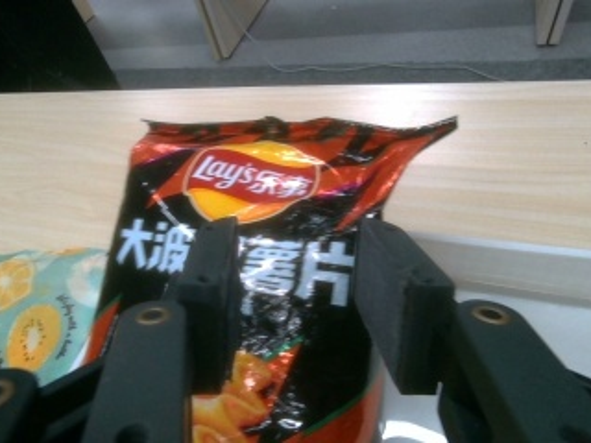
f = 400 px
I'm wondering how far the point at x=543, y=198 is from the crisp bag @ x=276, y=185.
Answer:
19.0cm.
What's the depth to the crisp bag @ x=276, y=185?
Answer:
17.9cm.
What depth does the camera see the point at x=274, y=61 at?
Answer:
153.5cm.
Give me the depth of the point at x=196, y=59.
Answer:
165.0cm.
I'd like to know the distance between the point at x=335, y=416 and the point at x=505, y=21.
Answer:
164.6cm.
